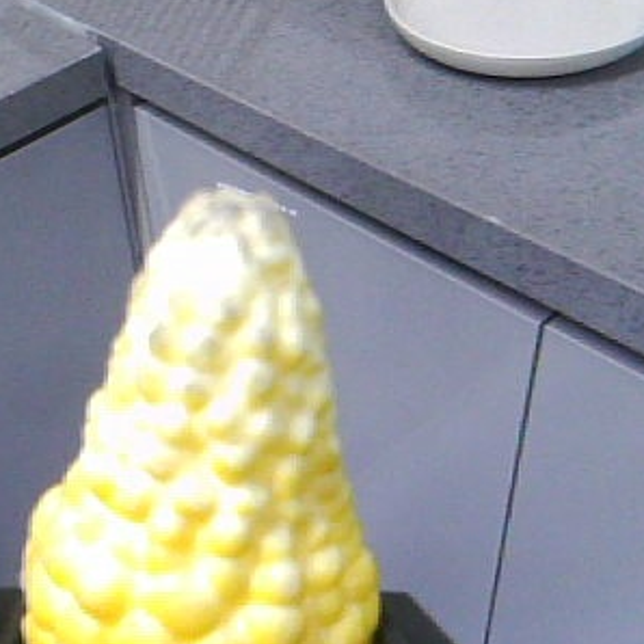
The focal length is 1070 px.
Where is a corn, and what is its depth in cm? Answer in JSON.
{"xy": [199, 582], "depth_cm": 9.9}
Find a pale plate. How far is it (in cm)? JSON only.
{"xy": [508, 3], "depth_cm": 79.3}
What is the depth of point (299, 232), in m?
0.790
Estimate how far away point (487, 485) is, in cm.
78.2
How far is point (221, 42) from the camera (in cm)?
81.0
